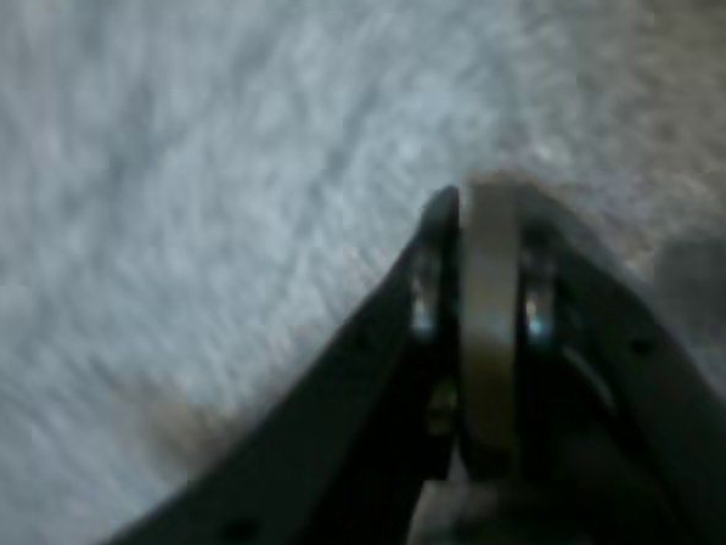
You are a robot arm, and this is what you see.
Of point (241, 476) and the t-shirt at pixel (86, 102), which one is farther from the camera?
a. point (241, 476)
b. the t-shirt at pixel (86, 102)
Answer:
b
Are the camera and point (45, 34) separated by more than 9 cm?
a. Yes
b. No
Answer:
a
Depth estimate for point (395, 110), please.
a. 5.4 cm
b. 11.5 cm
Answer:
b
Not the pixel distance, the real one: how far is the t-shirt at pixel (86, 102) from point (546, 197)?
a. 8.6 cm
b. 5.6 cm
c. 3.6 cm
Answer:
a
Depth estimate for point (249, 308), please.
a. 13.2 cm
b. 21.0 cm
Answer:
a
